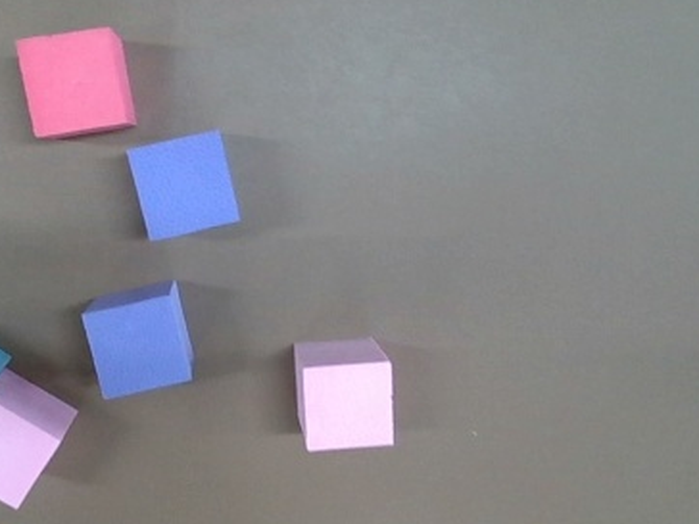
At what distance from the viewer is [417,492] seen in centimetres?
59.2

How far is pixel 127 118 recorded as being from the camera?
471mm

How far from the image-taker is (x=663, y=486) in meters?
0.62

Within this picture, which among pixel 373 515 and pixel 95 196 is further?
pixel 373 515

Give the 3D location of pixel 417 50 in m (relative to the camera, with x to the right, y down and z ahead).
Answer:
(0.047, -0.149, 0.538)

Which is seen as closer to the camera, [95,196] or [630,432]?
[95,196]

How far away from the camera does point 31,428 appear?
0.48m

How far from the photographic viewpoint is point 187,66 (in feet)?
1.69

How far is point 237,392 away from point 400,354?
0.418ft

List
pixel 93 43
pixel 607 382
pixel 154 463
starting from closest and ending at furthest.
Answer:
pixel 93 43
pixel 154 463
pixel 607 382

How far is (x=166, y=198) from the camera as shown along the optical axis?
0.47m

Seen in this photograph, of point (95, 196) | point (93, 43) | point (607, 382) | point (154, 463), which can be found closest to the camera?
point (93, 43)

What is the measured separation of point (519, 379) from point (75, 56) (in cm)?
39.7

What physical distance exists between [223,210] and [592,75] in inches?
11.32

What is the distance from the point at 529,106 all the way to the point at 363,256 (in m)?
0.16

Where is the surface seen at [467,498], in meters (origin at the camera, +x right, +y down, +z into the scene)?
(0.093, 0.188, 0.599)

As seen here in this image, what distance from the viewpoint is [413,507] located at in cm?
59.3

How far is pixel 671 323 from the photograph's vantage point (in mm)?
602

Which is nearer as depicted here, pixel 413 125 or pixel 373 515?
pixel 413 125

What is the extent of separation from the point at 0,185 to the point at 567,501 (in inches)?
19.73

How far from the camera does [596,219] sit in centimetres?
57.9

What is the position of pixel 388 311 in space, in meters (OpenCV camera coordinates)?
(0.028, 0.038, 0.565)

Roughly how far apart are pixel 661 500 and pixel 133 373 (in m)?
0.44
